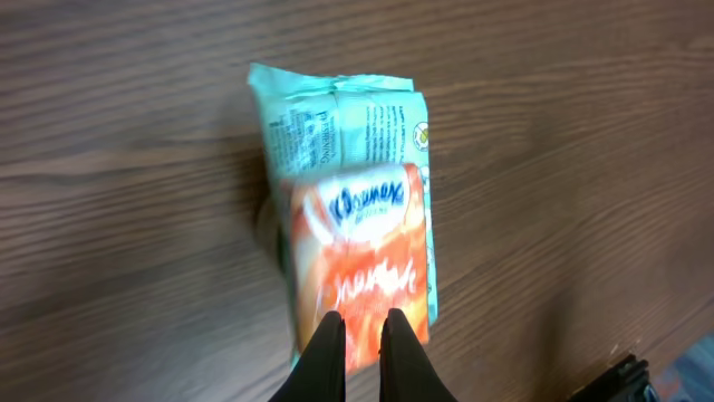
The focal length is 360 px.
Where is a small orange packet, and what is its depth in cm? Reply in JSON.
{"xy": [358, 223], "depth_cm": 12.7}
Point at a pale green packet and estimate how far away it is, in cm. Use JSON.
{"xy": [343, 121], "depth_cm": 14.4}
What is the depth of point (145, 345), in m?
0.223
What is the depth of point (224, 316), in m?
0.242
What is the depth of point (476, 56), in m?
0.309
